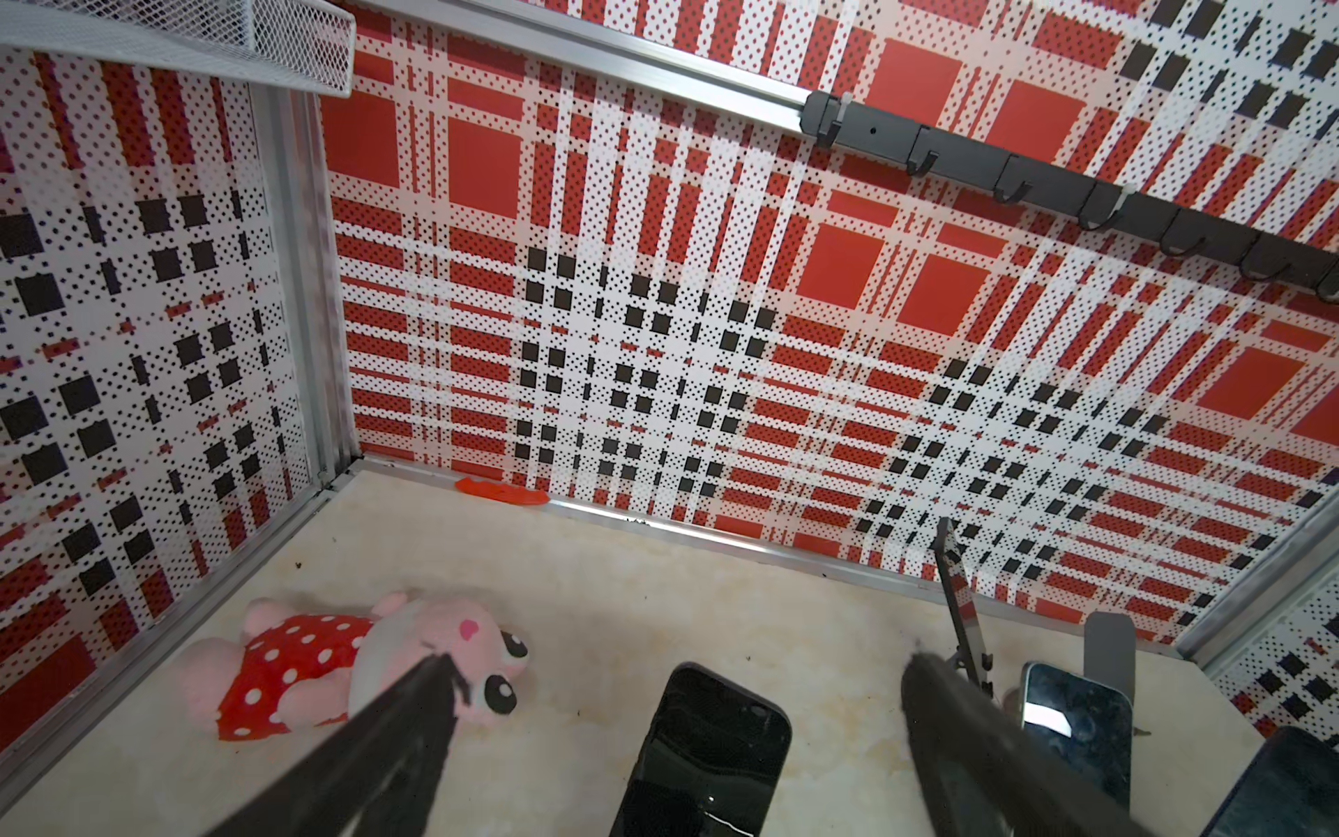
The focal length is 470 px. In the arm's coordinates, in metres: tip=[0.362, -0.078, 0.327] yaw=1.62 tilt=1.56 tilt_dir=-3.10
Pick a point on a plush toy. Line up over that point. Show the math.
Plush toy: pixel (347, 667)
Where the gripper would land: below the image
Gap right in the image ≈ -0.168 m
Gap up in the image ≈ 0.154 m
Image right, in the arm's axes = (cos(yaw), sin(yaw)) = (cos(1.62), sin(1.62)) = (-0.049, 0.999)
Image up, in the arm's axes = (-sin(yaw), cos(yaw)) = (-0.999, -0.049)
Move = gap right × image right + gap up × image up = -0.168 × (-0.049, 0.999) + 0.154 × (-0.999, -0.049) = (-0.146, -0.175) m
Target = tip + move = (0.362, -0.078) + (-0.146, -0.175) = (0.216, -0.253) m
Length of the move = √((-0.146)² + (-0.175)²) = 0.228 m
Already lined up (within 0.02 m)? 0.228 ≥ 0.02, so no
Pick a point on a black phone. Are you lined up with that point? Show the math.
Black phone: pixel (706, 754)
Where the gripper would land: below the image
Gap right in the image ≈ 0.059 m
Gap up in the image ≈ 0.086 m
Image right, in the arm's axes = (cos(yaw), sin(yaw)) = (cos(1.62), sin(1.62)) = (-0.049, 0.999)
Image up, in the arm's axes = (-sin(yaw), cos(yaw)) = (-0.999, -0.049)
Move = gap right × image right + gap up × image up = 0.059 × (-0.049, 0.999) + 0.086 × (-0.999, -0.049) = (-0.089, 0.055) m
Target = tip + move = (0.362, -0.078) + (-0.089, 0.055) = (0.273, -0.023) m
Length of the move = √((-0.089)² + 0.055²) = 0.105 m
Lined up (within 0.02 m)? 0.105 ≥ 0.02, so no
